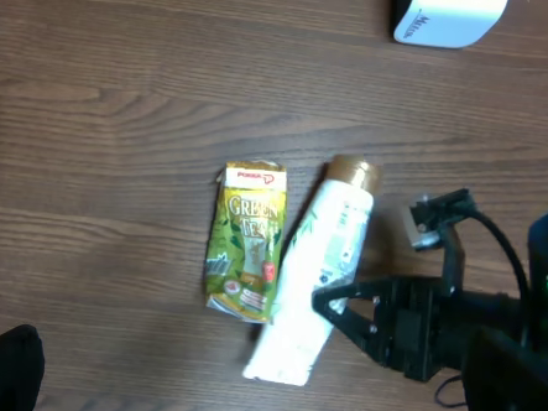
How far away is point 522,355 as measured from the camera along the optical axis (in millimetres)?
79

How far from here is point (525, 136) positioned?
0.440m

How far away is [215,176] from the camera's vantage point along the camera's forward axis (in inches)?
15.07

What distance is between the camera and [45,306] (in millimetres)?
348

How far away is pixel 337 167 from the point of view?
0.367 m

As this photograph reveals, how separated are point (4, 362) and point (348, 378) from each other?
1.179 ft

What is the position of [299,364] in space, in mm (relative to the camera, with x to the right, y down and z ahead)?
(22, 135, 343)

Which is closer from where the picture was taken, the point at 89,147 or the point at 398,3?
the point at 89,147

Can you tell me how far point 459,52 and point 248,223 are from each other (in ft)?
0.975

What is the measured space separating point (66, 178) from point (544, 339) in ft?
1.245

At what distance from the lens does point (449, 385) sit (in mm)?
401

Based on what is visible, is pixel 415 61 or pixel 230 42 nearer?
pixel 230 42

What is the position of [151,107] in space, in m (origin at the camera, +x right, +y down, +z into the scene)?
(-0.118, -0.094, 0.379)

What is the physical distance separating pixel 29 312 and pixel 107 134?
0.177 meters

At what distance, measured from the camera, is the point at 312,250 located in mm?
356

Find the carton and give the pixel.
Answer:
[248,242]

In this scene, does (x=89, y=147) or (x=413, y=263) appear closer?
(x=89, y=147)

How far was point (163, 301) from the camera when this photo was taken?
0.365 meters
